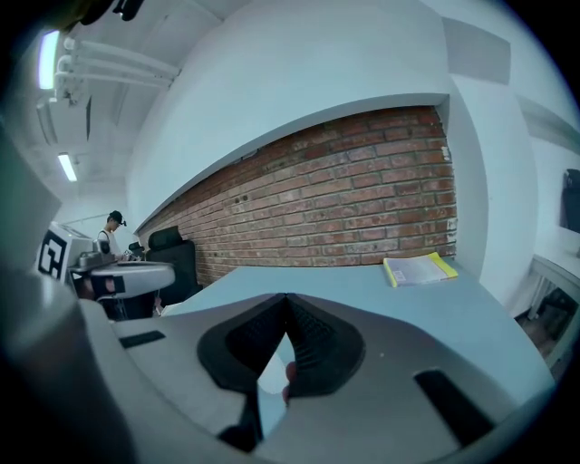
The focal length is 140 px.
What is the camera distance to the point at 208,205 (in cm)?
95.3

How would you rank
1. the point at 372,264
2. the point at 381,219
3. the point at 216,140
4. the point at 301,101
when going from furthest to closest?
the point at 216,140 > the point at 372,264 > the point at 381,219 > the point at 301,101

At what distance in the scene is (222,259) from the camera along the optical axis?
1016mm

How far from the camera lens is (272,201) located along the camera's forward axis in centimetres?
72.4

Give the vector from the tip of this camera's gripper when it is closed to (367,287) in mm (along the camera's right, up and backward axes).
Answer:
(294, -164, -326)

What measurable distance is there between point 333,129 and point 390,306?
2.333 feet

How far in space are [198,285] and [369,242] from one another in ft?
4.198

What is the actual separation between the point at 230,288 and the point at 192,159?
85.5cm

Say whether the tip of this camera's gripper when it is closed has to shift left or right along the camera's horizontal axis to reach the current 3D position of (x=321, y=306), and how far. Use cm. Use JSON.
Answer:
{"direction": "right", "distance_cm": 3.1}

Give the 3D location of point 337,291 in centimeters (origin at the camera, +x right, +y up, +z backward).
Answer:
(18.2, -23.5, -46.3)

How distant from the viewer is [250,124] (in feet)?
1.744

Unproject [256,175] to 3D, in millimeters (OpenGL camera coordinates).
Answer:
(-181, 296, -732)

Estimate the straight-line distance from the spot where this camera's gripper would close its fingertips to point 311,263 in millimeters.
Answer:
626

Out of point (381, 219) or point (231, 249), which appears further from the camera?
point (231, 249)

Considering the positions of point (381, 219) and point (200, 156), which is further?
point (200, 156)

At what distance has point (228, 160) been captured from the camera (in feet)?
2.287

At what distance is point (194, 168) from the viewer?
755 mm

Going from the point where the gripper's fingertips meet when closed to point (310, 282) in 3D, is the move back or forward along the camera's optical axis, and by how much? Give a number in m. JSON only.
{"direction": "forward", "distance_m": 0.460}

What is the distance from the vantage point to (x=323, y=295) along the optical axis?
1.503 ft

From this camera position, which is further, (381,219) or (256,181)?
(256,181)

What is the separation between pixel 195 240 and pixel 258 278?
0.864m

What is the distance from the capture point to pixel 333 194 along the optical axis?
589 mm

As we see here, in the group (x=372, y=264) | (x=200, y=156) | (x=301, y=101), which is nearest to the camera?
(x=301, y=101)

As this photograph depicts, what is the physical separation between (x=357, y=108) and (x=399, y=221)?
1.606 ft

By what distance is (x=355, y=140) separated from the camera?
496 millimetres

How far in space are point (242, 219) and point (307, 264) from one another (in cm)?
47.9

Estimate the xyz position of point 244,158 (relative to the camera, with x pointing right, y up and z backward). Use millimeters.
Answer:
(-259, 413, -739)
